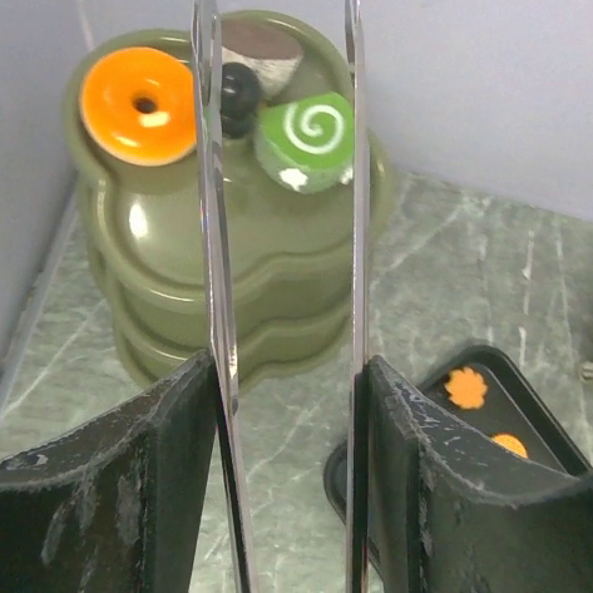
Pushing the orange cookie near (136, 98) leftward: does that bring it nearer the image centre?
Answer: No.
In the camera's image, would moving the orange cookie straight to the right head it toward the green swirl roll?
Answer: Yes.
